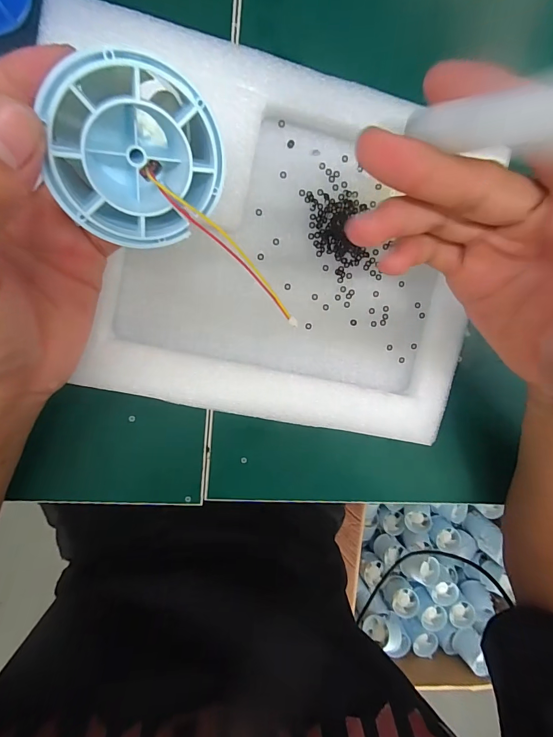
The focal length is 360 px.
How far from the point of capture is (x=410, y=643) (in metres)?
0.69

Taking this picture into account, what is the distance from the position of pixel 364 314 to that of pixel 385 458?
0.357 ft

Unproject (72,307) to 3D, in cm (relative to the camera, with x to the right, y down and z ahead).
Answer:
(-9.4, -2.8, 16.4)

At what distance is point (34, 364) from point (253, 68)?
0.18 m

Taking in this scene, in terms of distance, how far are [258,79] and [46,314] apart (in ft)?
0.51

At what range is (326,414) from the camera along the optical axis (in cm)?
21.0

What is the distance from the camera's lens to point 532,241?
0.458 ft

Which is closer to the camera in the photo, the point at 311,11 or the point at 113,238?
the point at 113,238

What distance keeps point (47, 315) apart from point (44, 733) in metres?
0.20

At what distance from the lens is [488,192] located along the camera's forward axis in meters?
0.13

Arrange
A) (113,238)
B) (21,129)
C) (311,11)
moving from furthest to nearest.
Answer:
(311,11)
(113,238)
(21,129)

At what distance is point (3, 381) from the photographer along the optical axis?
0.451ft

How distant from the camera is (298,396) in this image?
20.7cm

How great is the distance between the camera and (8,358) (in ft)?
0.43

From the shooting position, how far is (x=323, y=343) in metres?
0.22

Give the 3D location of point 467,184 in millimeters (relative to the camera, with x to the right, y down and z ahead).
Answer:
(67, -64, 124)

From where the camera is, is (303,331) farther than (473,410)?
No

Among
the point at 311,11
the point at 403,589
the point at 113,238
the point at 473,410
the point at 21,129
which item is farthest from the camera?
the point at 403,589

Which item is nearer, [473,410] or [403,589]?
[473,410]

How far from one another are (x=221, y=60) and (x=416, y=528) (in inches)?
32.06

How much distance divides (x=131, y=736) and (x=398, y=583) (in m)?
0.66

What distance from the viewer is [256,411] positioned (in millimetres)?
204

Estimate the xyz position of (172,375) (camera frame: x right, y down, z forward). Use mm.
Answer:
(-59, 3, 205)
